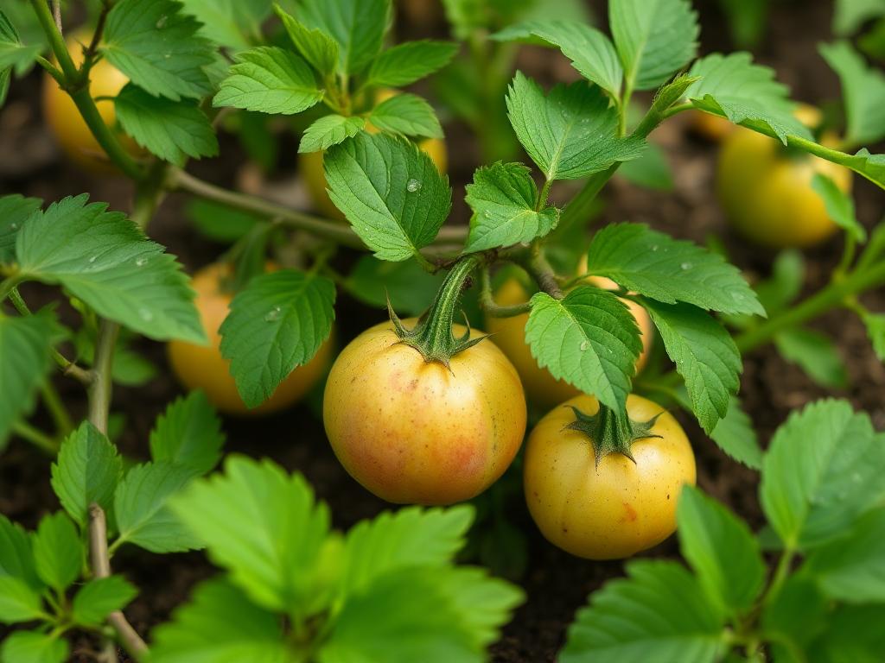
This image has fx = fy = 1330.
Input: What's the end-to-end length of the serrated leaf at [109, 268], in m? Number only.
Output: 0.060
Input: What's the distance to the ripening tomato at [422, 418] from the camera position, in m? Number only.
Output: 0.390
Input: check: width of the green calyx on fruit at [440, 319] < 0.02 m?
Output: No
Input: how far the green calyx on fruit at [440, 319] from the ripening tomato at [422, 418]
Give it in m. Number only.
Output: 0.032
